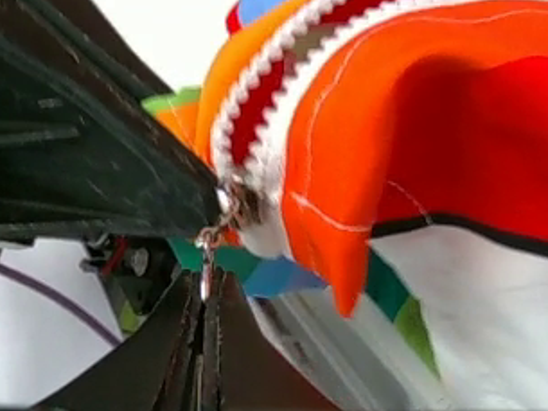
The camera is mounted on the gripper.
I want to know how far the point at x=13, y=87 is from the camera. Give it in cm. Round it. 16 cm
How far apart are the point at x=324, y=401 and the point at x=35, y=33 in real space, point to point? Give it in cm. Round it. 11 cm
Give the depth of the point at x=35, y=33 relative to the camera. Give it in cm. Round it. 15 cm
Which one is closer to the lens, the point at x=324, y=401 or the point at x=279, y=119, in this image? The point at x=324, y=401
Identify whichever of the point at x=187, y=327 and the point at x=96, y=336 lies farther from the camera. The point at x=96, y=336
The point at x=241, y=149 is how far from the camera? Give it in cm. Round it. 14 cm
